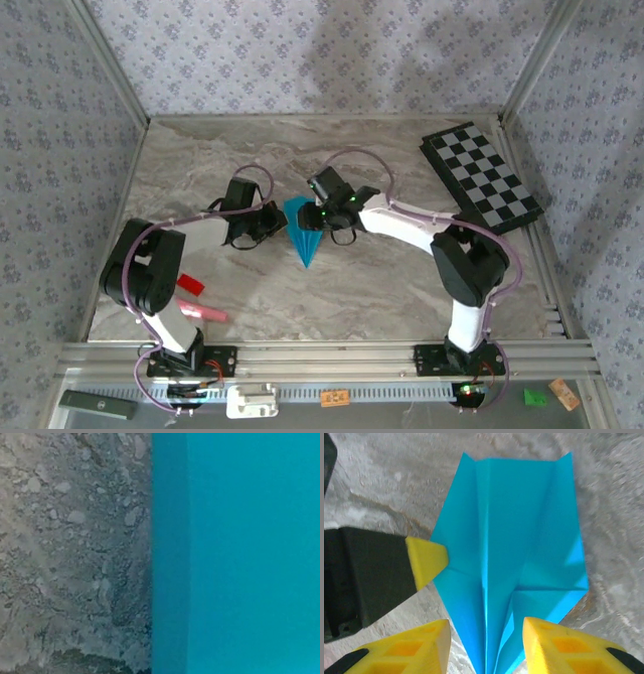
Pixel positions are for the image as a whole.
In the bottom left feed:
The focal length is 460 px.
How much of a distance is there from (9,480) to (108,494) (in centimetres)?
2.4

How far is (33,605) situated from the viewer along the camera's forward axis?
102 millimetres

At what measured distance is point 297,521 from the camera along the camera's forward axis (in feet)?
0.371

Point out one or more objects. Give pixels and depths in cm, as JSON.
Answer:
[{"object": "paper plane", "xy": [296, 553], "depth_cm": 11.5}]

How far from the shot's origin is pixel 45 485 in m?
0.100

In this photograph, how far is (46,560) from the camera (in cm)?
10.3

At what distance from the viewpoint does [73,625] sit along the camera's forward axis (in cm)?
11.0

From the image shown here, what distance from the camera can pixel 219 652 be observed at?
11.1cm

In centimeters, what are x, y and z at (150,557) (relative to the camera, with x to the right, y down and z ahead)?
(-0.2, 0.1, 12.3)

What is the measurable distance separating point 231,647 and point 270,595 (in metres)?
0.016

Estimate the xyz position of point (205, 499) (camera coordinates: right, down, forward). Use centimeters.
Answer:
(1.0, -1.2, 10.3)

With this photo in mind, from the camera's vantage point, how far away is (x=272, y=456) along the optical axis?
0.108 metres

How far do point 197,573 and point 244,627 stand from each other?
2.0cm

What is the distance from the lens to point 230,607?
11.0cm

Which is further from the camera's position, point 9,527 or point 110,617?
point 110,617

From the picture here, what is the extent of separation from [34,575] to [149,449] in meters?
0.042

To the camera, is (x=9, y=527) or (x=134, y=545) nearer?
(x=9, y=527)
